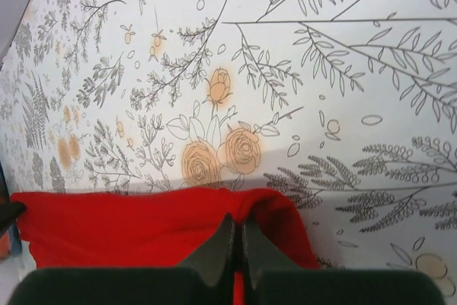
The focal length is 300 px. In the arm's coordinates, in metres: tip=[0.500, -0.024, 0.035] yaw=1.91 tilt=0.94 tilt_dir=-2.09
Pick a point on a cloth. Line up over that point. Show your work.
Cloth: pixel (135, 227)
Going straight down, the gripper lands at: (265, 206)
Error right in the picture ≈ -0.139 m
Error up in the picture ≈ -0.049 m
Picture right, in the arm's axes = (cos(yaw), sin(yaw)) = (cos(1.91), sin(1.91)) = (-0.333, 0.943)
Picture up, in the arm's axes = (-sin(yaw), cos(yaw)) = (-0.943, -0.333)
Move = error right × picture right + error up × picture up = -0.139 × (-0.333, 0.943) + (-0.049) × (-0.943, -0.333) = (0.092, -0.115) m
Goal = tip + move = (0.500, -0.024) + (0.092, -0.115) = (0.592, -0.139) m
Distance to move = √(0.092² + (-0.115)²) = 0.147 m
Lined up before the move (within 0.02 m)? 0.147 ≥ 0.02, so no
